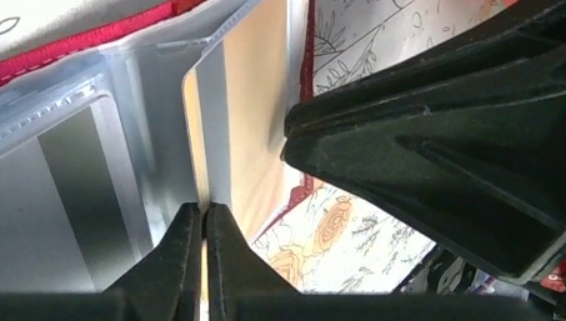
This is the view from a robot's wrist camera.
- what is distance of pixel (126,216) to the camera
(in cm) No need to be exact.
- 15 centimetres
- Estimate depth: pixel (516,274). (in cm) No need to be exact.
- 16 centimetres
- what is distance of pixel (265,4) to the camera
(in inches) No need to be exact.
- 6 inches
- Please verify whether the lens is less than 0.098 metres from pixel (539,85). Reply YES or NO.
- NO
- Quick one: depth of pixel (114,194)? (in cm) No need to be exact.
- 14 centimetres
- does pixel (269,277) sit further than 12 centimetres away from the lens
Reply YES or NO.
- NO
